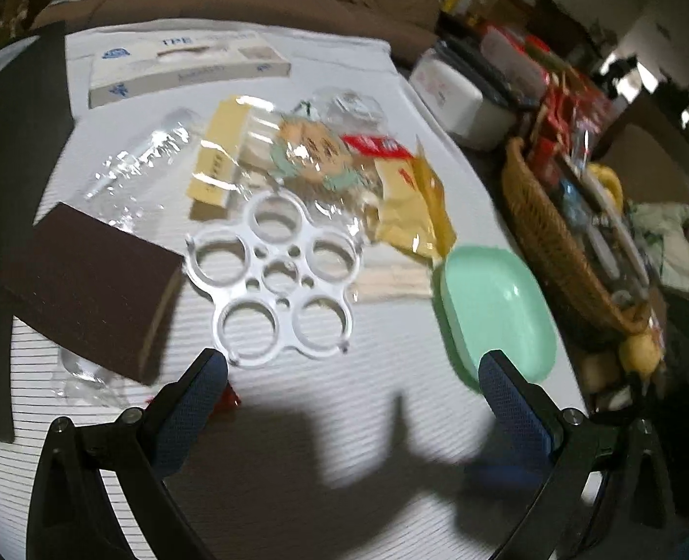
what depth is the spot at pixel [577, 83] at
Options: 287 mm | 593 mm
=> 287 mm
Which is closer to the camera if you compare the spot at pixel [475, 493] and the spot at pixel [264, 77]?
Options: the spot at pixel [264, 77] | the spot at pixel [475, 493]
=> the spot at pixel [475, 493]
The spot at pixel [545, 79] vs the spot at pixel [158, 175], which is nearer the lens?
Options: the spot at pixel [545, 79] | the spot at pixel [158, 175]
=> the spot at pixel [158, 175]
Where along the depth axis is the spot at pixel [592, 279], counting from the camera?
Options: 108 mm | 226 mm | 52 mm
=> 226 mm
For the log: distance between the spot at pixel [577, 83] and the spot at pixel [264, 77]?
Options: 811 mm | 473 mm
=> 473 mm
